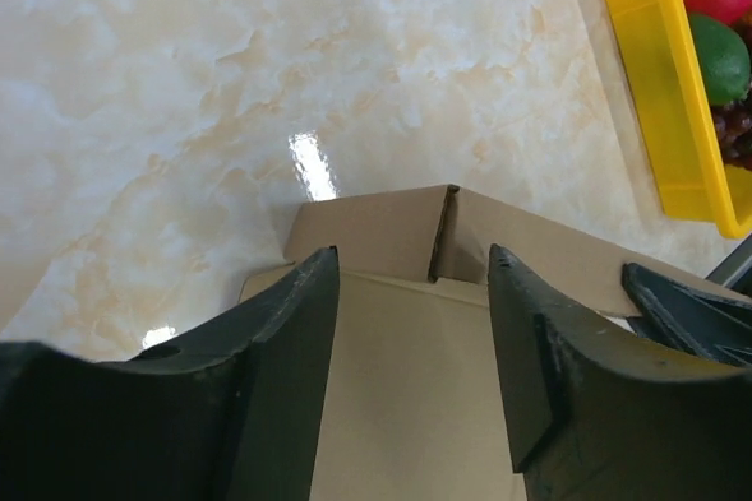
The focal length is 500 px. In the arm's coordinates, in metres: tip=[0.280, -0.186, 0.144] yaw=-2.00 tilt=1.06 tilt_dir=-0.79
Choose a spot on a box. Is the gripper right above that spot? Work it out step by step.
Box: pixel (411, 430)
Going straight down, the gripper lands at: (355, 256)
Error right in the picture ≈ 0.083 m
Error up in the picture ≈ -0.108 m
Picture right, in the arm's axes = (cos(yaw), sin(yaw)) = (cos(-2.00), sin(-2.00)) = (-0.416, -0.909)
Picture up, in the arm's axes = (-sin(yaw), cos(yaw)) = (0.909, -0.416)
Move = error right · picture right + error up · picture up = 0.083 · (-0.416, -0.909) + (-0.108) · (0.909, -0.416) = (-0.133, -0.031) m
Goal = tip + move = (0.280, -0.186) + (-0.133, -0.031) = (0.147, -0.217) m
Distance to move = √((-0.133)² + (-0.031)²) = 0.137 m
Lined up (within 0.02 m)? 0.137 ≥ 0.02, so no
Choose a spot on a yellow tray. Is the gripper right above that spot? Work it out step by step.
Yellow tray: pixel (701, 189)
Going straight down, the gripper lands at: (355, 256)
Error right in the picture ≈ 0.324 m
Error up in the picture ≈ 0.044 m
Picture right, in the arm's axes = (cos(yaw), sin(yaw)) = (cos(-2.00), sin(-2.00)) = (-0.416, -0.909)
Picture up, in the arm's axes = (-sin(yaw), cos(yaw)) = (0.909, -0.416)
Move = error right · picture right + error up · picture up = 0.324 · (-0.416, -0.909) + 0.044 · (0.909, -0.416) = (-0.095, -0.313) m
Goal = tip + move = (0.280, -0.186) + (-0.095, -0.313) = (0.185, -0.499) m
Distance to move = √((-0.095)² + (-0.313)²) = 0.327 m
Lined up (within 0.02 m)? 0.327 ≥ 0.02, so no
